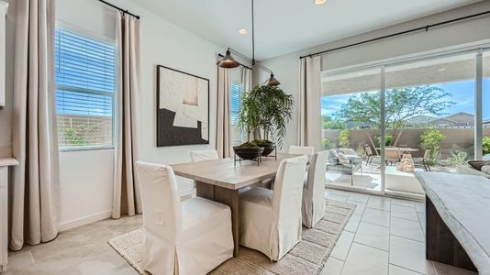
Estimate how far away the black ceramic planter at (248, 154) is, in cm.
228.5
